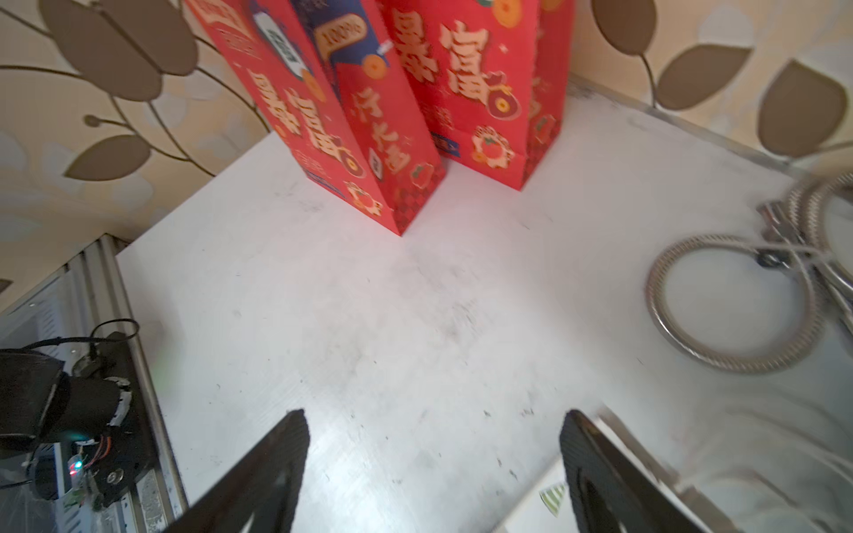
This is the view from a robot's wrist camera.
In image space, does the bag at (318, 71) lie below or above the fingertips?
Above

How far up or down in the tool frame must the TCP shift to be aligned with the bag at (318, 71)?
10.8 centimeters up

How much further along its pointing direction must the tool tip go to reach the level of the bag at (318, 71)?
20.6 centimeters

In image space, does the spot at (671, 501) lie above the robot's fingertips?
Nope

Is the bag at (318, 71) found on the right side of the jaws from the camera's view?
Nope

